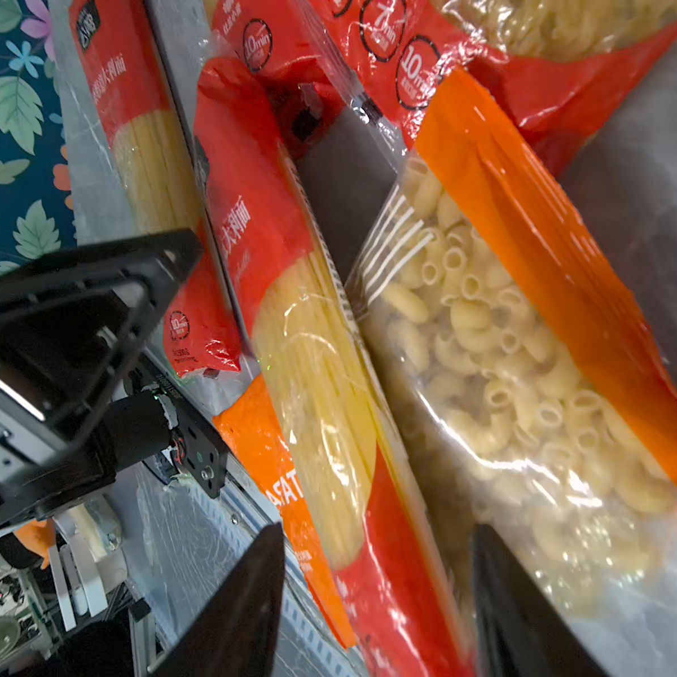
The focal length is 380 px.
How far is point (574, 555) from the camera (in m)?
0.135
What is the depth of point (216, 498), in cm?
38.0
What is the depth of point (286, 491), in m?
0.239
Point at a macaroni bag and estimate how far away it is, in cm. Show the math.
Position in the image: (557, 440)
Edge pixels: (438, 88), (615, 593)
Size in pixels = sqrt((615 - 438)^2 + (593 - 88)^2) = 535 px
Actual size ≈ 17.7 cm
Distance from the camera = focal length * actual size / size in pixels = 380 * 17.7 / 535 = 12.6 cm
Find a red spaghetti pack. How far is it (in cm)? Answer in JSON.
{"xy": [561, 57], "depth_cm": 11.2}
